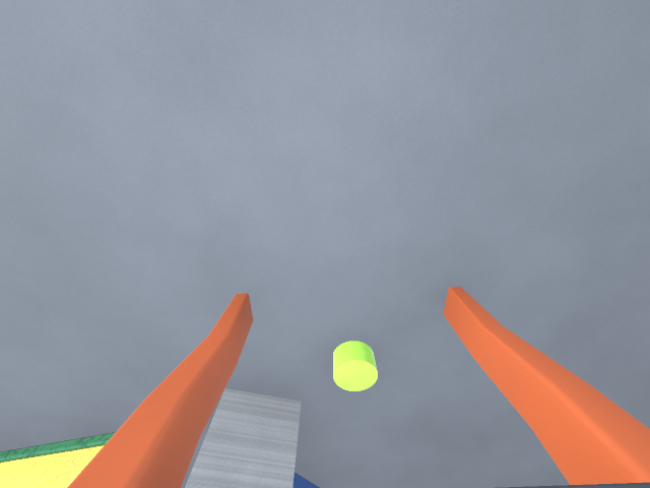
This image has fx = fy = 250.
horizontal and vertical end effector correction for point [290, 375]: 1.1 inches left; 2.1 inches down
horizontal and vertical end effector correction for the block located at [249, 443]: 1.9 inches left; 2.7 inches down
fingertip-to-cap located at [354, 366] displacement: 0.1 inches right; 1.2 inches down; 0.2 inches back
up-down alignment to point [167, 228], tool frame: 1.3 inches up
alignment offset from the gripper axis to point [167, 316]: 3.4 inches left; 0.5 inches down
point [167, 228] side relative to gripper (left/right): Left
